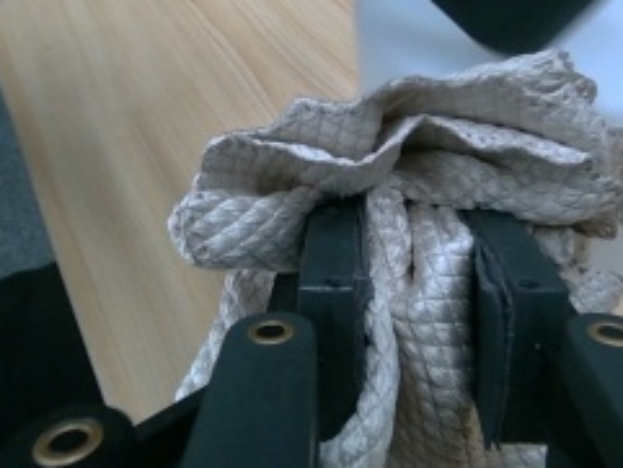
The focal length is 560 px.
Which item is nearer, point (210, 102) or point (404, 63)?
point (404, 63)

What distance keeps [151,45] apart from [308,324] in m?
0.29

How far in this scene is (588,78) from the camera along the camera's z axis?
0.258 ft

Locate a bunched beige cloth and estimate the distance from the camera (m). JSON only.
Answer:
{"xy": [420, 169], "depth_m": 0.097}

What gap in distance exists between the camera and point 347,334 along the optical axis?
7.6 cm

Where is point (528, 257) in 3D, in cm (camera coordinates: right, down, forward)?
(3.2, 0.3, 8.0)

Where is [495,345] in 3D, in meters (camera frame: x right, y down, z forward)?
(0.026, 0.015, 0.077)

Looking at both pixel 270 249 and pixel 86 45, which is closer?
pixel 270 249

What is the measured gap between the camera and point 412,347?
0.09 meters

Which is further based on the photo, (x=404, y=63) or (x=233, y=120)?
(x=233, y=120)

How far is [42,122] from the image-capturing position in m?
0.29

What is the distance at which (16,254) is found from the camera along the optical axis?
1.08 metres

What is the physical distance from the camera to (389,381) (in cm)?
8.2

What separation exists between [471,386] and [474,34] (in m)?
0.06

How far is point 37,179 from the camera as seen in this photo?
0.27 m

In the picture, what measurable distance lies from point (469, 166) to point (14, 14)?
1.186 feet

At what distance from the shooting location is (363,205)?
0.328 feet

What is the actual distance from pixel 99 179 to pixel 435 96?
21.1cm
